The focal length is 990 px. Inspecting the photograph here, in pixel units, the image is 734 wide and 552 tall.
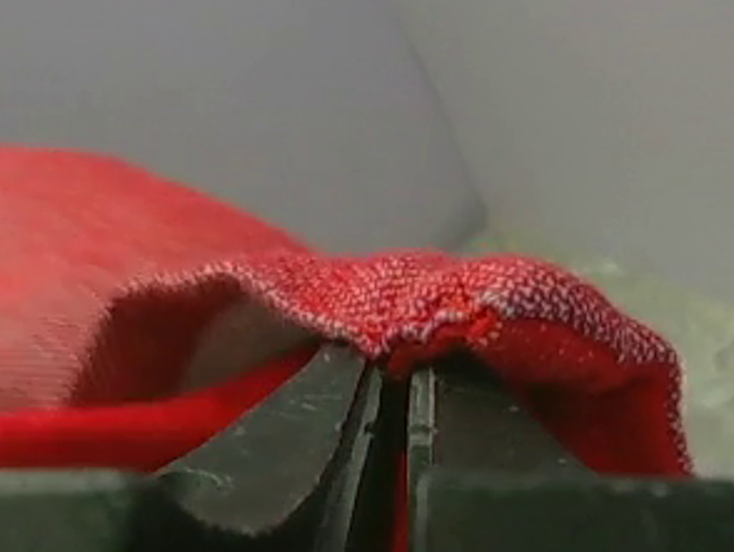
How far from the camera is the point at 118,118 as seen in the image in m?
0.858

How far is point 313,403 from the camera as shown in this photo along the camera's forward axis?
0.322 feet

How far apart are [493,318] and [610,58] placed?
0.692 meters

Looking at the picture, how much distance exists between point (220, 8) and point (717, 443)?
56.2cm

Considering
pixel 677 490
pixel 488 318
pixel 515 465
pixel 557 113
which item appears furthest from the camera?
pixel 557 113

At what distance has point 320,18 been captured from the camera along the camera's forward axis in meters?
0.937

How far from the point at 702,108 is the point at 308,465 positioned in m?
0.690

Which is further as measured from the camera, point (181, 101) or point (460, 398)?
point (181, 101)

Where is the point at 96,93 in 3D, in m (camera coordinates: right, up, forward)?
(-0.229, 0.155, 0.841)

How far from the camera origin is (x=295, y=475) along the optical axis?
0.079 m

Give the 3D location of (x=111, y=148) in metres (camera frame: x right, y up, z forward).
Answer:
(-0.221, 0.111, 0.863)

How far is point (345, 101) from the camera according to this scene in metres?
0.977

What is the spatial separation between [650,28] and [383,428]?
66.5cm

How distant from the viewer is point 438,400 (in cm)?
9.8

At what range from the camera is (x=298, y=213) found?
3.222 ft

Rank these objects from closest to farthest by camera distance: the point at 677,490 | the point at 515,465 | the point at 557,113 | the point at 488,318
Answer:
1. the point at 677,490
2. the point at 515,465
3. the point at 488,318
4. the point at 557,113

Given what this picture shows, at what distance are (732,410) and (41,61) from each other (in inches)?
24.57

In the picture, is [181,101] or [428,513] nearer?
[428,513]

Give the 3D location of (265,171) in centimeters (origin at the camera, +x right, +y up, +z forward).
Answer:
(-9.6, 10.2, 95.0)

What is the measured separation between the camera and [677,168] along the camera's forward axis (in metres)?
0.782

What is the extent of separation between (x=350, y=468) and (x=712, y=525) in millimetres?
55

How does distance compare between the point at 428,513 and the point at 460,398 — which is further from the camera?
the point at 460,398

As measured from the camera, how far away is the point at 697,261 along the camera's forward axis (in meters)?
0.844
